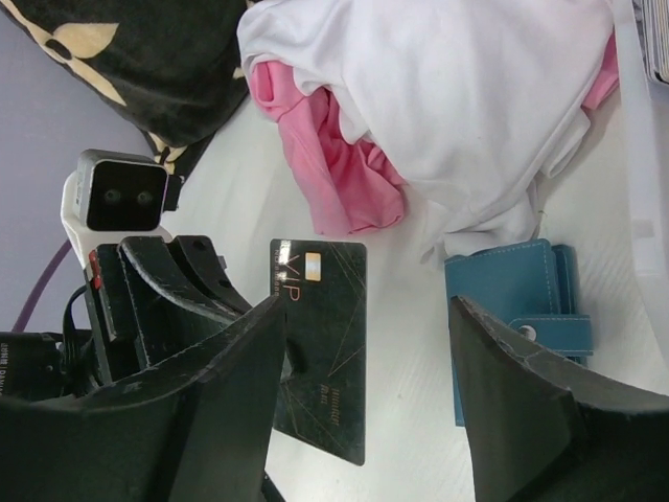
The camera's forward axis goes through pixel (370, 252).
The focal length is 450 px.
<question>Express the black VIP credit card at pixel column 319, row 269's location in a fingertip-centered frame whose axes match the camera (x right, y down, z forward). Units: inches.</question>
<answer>-0.7, -0.4, 1.1</answer>
